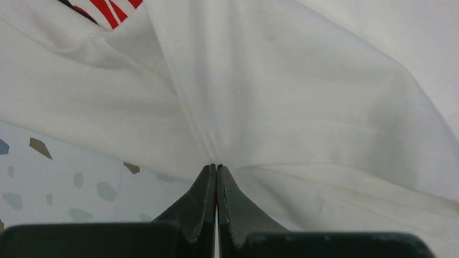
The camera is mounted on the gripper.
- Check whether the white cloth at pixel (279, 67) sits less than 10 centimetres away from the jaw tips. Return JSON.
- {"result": true}
